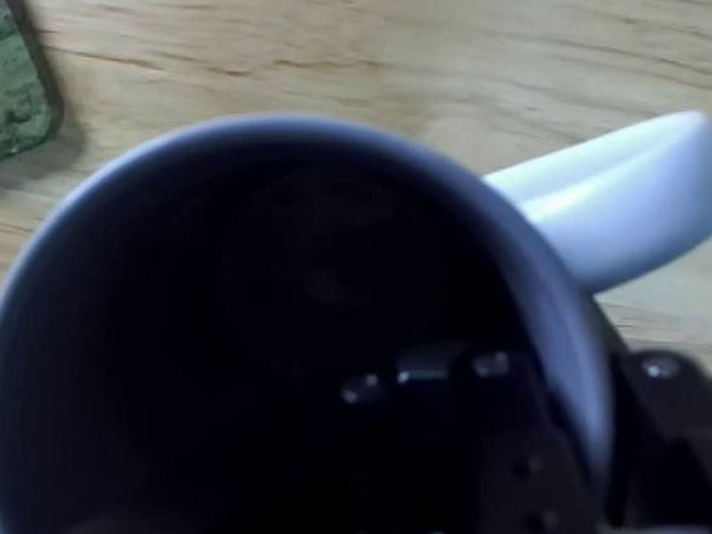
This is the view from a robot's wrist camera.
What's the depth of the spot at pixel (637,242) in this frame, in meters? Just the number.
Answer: 0.148
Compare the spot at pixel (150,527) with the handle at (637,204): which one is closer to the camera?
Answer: spot at pixel (150,527)
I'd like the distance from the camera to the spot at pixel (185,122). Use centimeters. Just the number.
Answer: 30.6
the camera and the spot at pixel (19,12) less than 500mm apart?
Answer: yes
